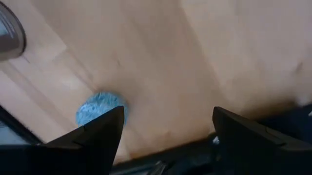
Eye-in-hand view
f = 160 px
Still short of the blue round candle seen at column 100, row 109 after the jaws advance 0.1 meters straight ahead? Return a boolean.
false
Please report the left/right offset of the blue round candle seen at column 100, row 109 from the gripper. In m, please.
Around 0.075 meters to the left.
